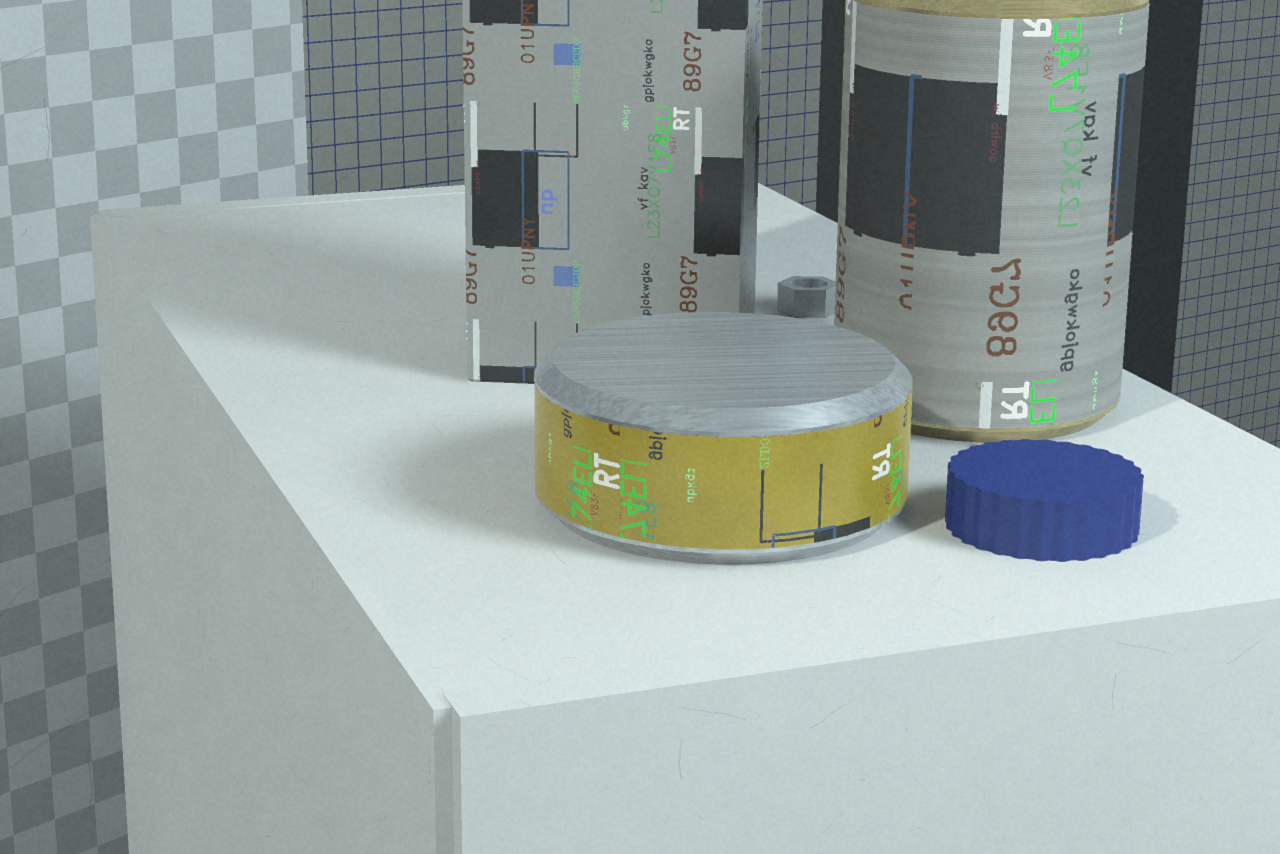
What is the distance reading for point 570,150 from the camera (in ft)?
2.036

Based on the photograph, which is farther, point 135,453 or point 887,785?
point 135,453

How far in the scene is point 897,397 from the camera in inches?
20.72

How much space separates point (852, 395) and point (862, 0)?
0.387 feet

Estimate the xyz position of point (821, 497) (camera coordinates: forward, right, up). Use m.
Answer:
(0.513, 0.039, -0.015)

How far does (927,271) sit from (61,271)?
0.552 meters

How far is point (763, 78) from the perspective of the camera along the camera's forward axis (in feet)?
11.367

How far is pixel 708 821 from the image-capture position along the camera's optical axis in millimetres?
467

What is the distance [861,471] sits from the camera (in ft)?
1.700

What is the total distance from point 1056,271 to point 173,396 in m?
0.261

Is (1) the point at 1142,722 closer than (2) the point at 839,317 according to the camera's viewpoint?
Yes

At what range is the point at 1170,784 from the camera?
19.87 inches

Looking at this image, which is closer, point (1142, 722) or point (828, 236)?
point (1142, 722)

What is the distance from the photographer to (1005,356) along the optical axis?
0.587m

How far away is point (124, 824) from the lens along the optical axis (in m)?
1.128

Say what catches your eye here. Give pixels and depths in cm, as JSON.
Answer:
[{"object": "can", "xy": [722, 436], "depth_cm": 50.4}, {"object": "nut", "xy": [806, 297], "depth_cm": 70.6}]

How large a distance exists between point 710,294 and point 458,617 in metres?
0.167

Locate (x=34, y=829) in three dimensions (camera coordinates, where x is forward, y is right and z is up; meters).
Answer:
(1.091, -0.273, -0.182)
